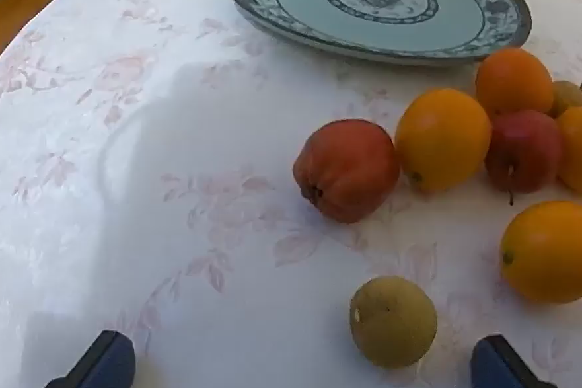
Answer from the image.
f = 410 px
**Question:** Which way, left or right in the camera's view, would the orange seen at <442, 139> move if kicked on the side turned toward the big apple seen at <346, 170>?
A. left
B. right
**Answer:** B

**Question:** If the blue patterned plate seen at <501, 25> were nudged toward the picture's centre line, which way would it travel, left or right?
A. right
B. left
**Answer:** B

**Question:** If the gripper ignored the item closer to the image's top edge, which of the orange seen at <442, 139> or the brownish-green fruit seen at <394, 322> would it pick?
A. the orange
B. the brownish-green fruit
**Answer:** B

**Question:** Slicing the image top to bottom at a point between the big apple seen at <346, 170> and the orange seen at <442, 139>, would the big apple seen at <346, 170> be in the right or left half?
A. left
B. right
**Answer:** A

